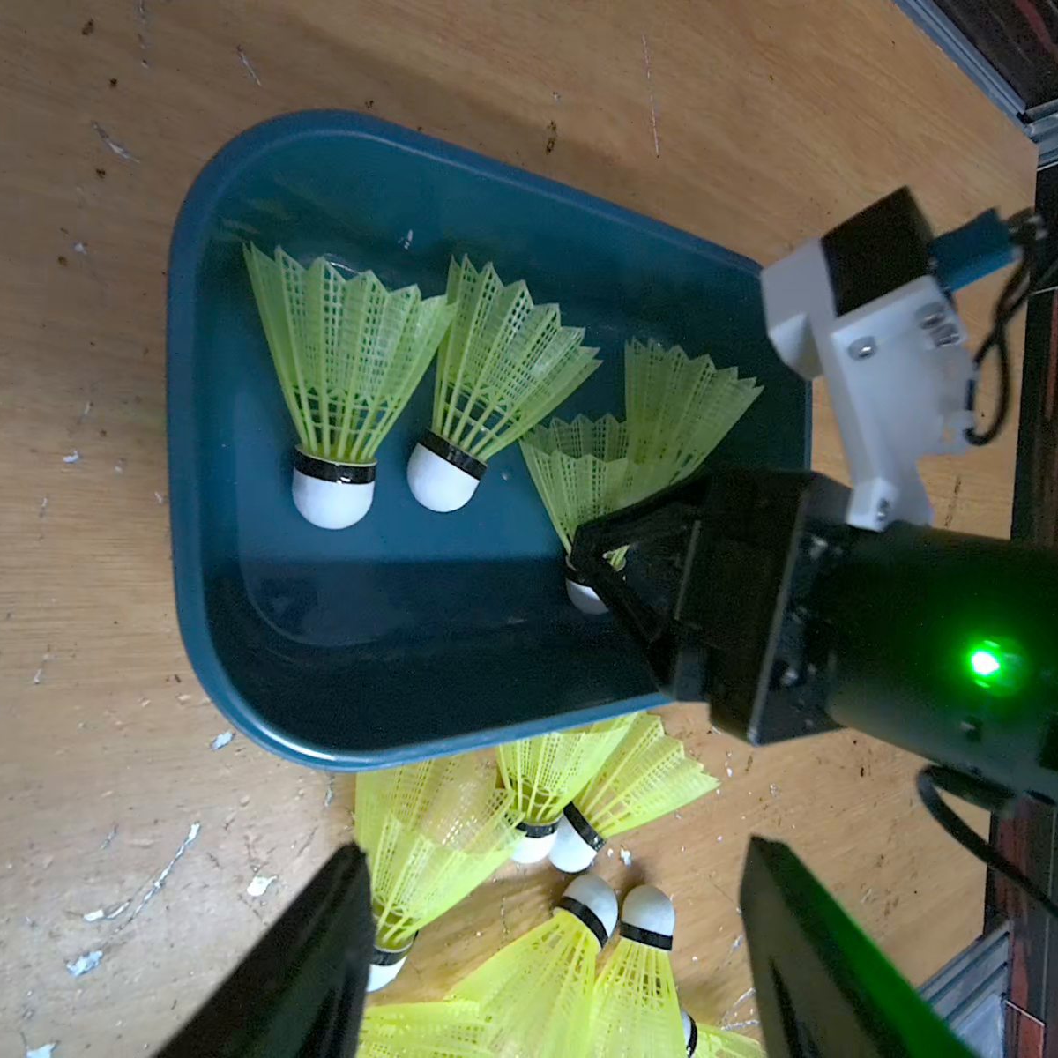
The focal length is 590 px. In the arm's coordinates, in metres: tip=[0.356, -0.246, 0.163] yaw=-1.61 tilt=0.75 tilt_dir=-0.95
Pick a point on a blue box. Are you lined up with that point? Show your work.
Blue box: pixel (396, 641)
Going straight down, the gripper lands at: (303, 670)
Gap right in the image ≈ 0.035 m
Gap up in the image ≈ 0.004 m
Image right, in the arm's axes = (cos(yaw), sin(yaw)) = (cos(-1.61), sin(-1.61)) = (-0.039, -0.999)
Image up, in the arm's axes = (-sin(yaw), cos(yaw)) = (0.999, -0.039)
Move = gap right × image right + gap up × image up = 0.035 × (-0.039, -0.999) + 0.004 × (0.999, -0.039) = (0.003, -0.035) m
Goal = tip + move = (0.356, -0.246) + (0.003, -0.035) = (0.359, -0.281) m
Distance to move = √(0.003² + (-0.035)²) = 0.035 m
Lined up (within 0.02 m)? 0.035 ≥ 0.02, so no
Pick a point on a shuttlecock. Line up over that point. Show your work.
Shuttlecock: pixel (354, 336)
Going straight down, the gripper lands at: (303, 670)
Gap right in the image ≈ 0.004 m
Gap up in the image ≈ 0.101 m
Image right, in the arm's axes = (cos(yaw), sin(yaw)) = (cos(-1.61), sin(-1.61)) = (-0.039, -0.999)
Image up, in the arm's axes = (-sin(yaw), cos(yaw)) = (0.999, -0.039)
Move = gap right × image right + gap up × image up = 0.004 × (-0.039, -0.999) + 0.101 × (0.999, -0.039) = (0.101, -0.008) m
Goal = tip + move = (0.356, -0.246) + (0.101, -0.008) = (0.457, -0.254) m
Distance to move = √(0.101² + (-0.008)²) = 0.101 m
Lined up already (within 0.02 m)? 0.101 ≥ 0.02, so no
